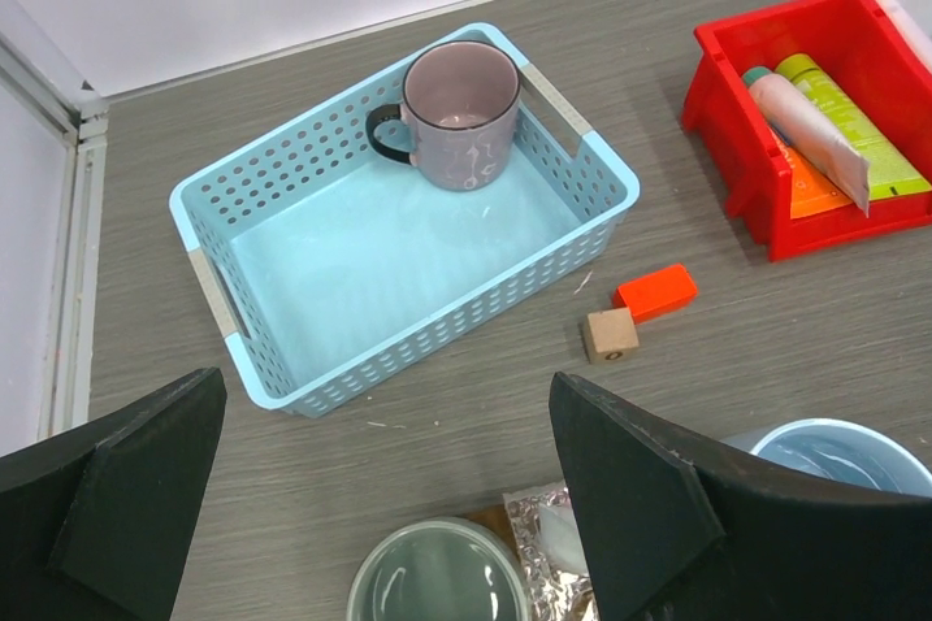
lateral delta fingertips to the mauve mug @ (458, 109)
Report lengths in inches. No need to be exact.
2 inches right, more or less.

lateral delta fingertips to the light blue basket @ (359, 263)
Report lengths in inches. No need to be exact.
1 inch left, more or less.

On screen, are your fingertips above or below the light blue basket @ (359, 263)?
The fingertips appear below the light blue basket @ (359, 263) in the image.

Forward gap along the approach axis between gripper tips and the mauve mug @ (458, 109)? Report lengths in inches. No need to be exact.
14 inches or so.

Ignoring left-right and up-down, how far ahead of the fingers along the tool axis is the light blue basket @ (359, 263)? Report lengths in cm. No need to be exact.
Close to 26 centimetres.

